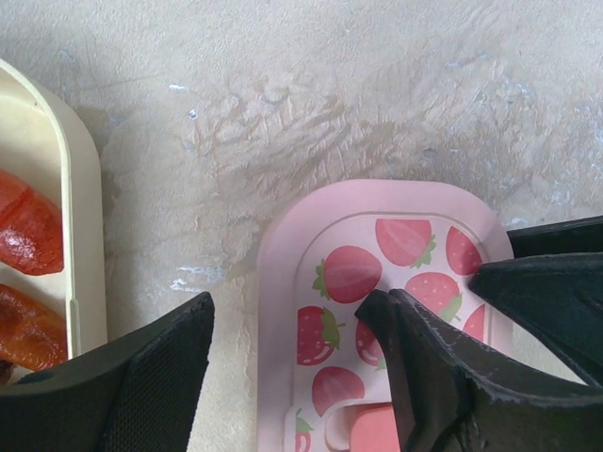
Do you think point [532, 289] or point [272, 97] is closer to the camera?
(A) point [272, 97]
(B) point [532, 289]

(B) point [532, 289]

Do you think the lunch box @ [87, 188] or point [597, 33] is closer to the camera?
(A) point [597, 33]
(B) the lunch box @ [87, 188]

(B) the lunch box @ [87, 188]

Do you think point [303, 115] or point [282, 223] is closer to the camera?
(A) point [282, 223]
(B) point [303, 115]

(A) point [282, 223]

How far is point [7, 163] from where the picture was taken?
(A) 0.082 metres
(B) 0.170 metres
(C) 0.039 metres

(B) 0.170 metres

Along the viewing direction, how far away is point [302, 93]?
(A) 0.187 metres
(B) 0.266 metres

(A) 0.187 metres

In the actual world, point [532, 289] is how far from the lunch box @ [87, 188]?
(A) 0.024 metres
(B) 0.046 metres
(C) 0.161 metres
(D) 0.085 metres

(C) 0.161 metres

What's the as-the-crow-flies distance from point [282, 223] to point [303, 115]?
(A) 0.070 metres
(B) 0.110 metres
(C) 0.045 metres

(A) 0.070 metres

